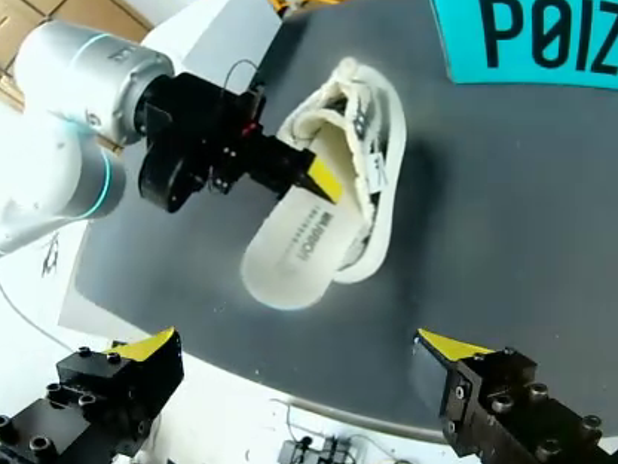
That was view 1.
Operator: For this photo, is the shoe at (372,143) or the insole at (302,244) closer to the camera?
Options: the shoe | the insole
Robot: the insole
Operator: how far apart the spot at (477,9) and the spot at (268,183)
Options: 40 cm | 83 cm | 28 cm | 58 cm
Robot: 28 cm
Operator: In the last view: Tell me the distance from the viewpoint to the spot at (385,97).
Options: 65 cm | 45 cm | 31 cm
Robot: 31 cm
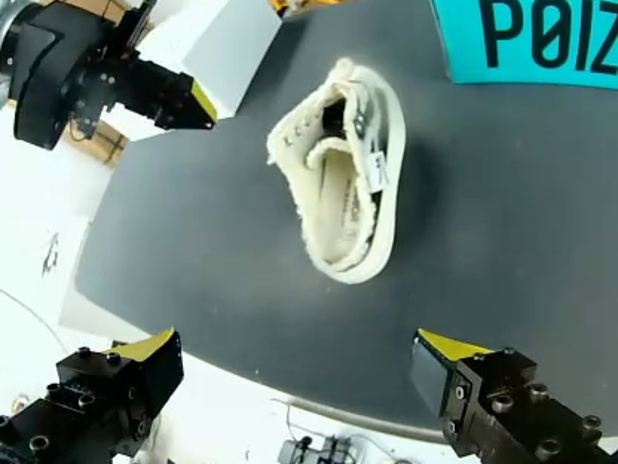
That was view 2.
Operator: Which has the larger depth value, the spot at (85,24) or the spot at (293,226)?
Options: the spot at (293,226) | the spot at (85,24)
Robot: the spot at (293,226)
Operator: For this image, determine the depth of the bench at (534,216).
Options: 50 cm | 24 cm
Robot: 24 cm
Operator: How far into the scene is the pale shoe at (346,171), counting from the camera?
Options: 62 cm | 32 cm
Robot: 32 cm
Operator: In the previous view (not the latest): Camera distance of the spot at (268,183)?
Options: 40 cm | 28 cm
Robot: 28 cm
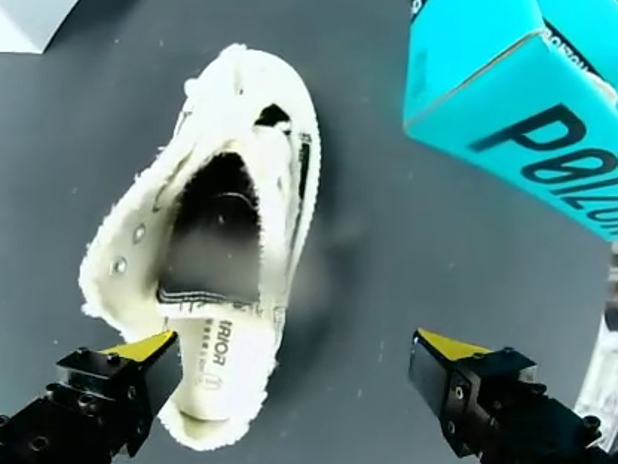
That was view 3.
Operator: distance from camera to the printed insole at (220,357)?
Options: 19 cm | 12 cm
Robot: 19 cm
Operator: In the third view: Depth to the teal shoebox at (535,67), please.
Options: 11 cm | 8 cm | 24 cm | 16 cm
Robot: 11 cm
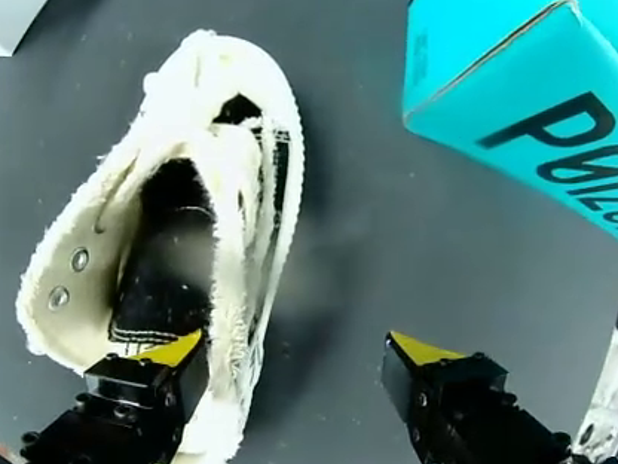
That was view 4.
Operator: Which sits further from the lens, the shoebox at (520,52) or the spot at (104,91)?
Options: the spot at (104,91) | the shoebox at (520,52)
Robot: the spot at (104,91)
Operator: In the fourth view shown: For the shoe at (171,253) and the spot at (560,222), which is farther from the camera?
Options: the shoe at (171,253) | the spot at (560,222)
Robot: the spot at (560,222)
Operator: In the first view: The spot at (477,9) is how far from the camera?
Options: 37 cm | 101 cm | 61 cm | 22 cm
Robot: 22 cm
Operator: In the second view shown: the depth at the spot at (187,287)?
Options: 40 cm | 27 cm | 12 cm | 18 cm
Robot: 40 cm
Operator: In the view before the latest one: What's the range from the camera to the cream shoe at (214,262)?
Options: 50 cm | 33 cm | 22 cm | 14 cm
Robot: 14 cm
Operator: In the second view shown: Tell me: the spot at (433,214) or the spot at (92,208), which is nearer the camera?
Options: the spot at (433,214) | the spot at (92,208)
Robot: the spot at (433,214)
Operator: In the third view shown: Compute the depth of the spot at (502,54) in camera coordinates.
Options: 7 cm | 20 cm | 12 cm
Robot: 12 cm
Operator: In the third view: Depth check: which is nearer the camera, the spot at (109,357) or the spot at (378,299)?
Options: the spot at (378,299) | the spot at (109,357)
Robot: the spot at (109,357)
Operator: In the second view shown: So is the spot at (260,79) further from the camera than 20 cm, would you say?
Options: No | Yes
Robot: Yes
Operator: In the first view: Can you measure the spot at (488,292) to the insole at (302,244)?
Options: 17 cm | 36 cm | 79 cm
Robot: 17 cm
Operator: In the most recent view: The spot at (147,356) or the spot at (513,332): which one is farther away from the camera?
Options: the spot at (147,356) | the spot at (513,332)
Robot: the spot at (513,332)
